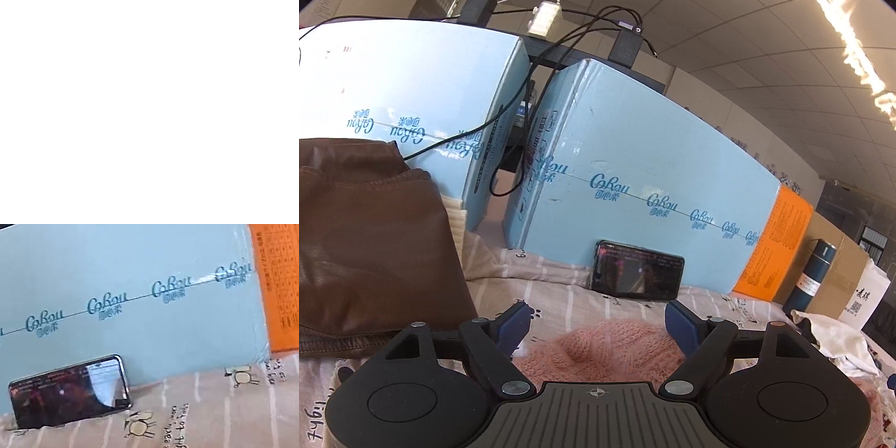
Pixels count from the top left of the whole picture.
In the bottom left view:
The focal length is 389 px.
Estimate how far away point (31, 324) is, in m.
0.500
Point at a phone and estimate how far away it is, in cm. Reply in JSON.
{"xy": [69, 389], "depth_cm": 51.2}
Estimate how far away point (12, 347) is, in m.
0.506
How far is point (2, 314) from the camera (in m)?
0.492
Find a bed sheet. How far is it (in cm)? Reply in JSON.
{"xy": [212, 425], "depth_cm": 38.3}
